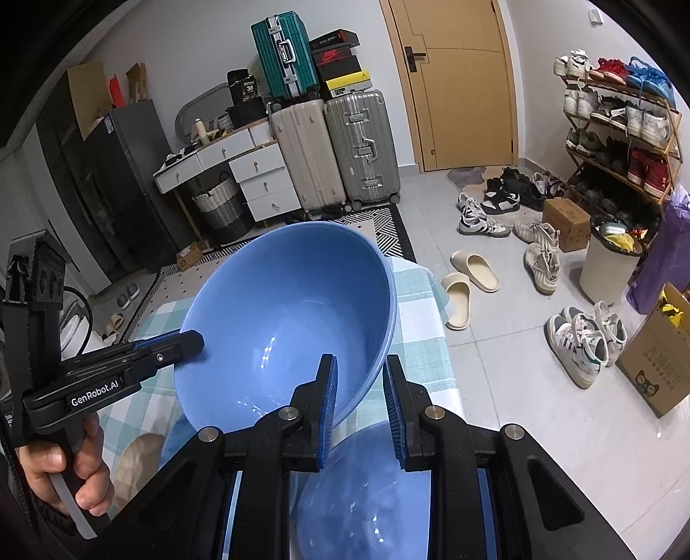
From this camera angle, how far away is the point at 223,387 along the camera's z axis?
15.9cm

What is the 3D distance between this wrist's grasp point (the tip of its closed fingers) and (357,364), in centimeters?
3.8

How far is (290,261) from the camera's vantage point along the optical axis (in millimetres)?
209

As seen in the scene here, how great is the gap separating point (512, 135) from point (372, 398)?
3.181 m

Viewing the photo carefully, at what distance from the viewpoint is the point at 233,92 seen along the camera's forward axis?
1381 mm

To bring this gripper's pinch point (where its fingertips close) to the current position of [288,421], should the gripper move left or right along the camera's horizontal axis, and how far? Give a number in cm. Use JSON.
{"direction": "left", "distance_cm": 2.2}

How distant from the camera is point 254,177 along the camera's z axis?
6.098 ft

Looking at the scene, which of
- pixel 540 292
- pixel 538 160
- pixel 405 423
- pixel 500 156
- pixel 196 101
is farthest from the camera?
pixel 500 156

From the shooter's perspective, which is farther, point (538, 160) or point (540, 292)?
point (538, 160)

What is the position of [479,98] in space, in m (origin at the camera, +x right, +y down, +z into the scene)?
(1.277, -2.078, 1.940)

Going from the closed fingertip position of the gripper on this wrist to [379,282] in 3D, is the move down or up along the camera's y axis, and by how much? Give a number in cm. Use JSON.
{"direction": "up", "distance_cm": 4.6}

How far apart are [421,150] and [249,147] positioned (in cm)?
172.2

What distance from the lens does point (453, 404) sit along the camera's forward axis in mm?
323

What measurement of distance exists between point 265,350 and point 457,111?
293.6 centimetres

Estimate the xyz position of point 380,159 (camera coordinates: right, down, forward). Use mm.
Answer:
(171, -1032, 1779)

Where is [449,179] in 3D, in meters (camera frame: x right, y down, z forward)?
(0.851, -1.090, 2.157)

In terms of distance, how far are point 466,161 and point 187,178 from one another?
2805mm

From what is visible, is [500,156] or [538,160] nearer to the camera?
[538,160]

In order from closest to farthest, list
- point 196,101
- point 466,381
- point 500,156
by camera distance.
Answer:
point 466,381 < point 196,101 < point 500,156

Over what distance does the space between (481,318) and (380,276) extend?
105.7cm

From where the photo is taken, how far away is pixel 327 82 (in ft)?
4.709

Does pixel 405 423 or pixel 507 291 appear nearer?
pixel 405 423

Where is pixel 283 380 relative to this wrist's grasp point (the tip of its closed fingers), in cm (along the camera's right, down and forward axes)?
(-5.5, 2.5, 5.3)

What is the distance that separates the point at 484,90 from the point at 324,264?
118.85 inches

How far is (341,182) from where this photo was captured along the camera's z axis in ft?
6.400

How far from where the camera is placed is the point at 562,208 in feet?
3.847

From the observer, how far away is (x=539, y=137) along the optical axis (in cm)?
185.7
